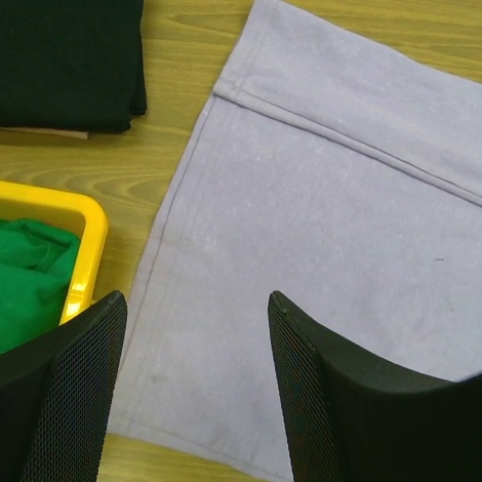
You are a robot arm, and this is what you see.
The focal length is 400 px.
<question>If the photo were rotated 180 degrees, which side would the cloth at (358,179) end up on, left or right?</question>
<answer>left</answer>
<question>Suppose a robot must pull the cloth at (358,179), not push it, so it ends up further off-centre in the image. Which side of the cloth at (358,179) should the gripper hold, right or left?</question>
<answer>right</answer>
